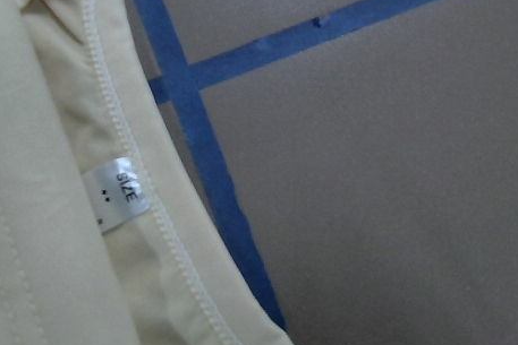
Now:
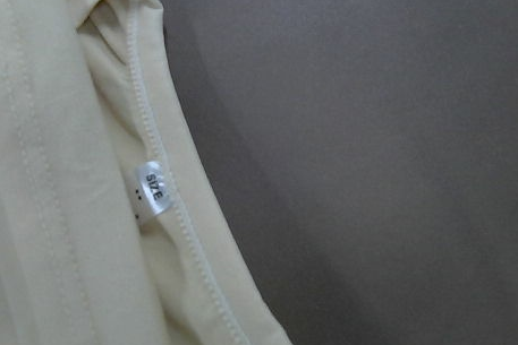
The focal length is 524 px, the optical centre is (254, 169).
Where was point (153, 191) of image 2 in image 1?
moved
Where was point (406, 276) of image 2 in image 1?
out of view
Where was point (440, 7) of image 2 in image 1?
out of view
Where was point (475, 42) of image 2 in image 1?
out of view
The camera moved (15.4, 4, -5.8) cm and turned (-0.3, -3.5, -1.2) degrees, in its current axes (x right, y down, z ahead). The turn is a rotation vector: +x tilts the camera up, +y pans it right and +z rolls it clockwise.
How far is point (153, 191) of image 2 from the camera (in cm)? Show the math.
Same point in image 1: it moved, so can't triangulate
Depth by eye ≈ 18.8 cm
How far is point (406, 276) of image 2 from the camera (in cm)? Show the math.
Same point in image 1: out of view, so can't triangulate
Depth by eye ≈ 19.3 cm
